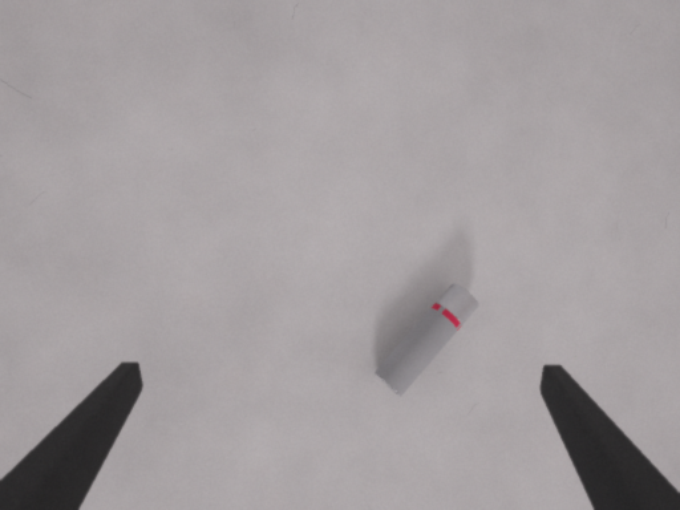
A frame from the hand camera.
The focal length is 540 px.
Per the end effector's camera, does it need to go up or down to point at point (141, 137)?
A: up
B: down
A: up

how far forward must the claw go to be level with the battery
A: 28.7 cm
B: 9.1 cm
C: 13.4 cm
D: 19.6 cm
B: 9.1 cm

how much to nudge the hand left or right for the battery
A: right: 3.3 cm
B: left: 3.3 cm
A: right: 3.3 cm

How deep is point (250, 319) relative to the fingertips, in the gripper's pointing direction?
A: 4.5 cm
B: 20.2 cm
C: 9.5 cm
C: 9.5 cm

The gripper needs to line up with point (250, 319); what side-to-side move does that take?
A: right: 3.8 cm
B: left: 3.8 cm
B: left: 3.8 cm

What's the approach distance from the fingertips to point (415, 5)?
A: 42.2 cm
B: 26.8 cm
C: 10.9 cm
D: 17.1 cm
D: 17.1 cm

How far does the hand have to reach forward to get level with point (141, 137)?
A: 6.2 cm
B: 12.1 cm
B: 12.1 cm

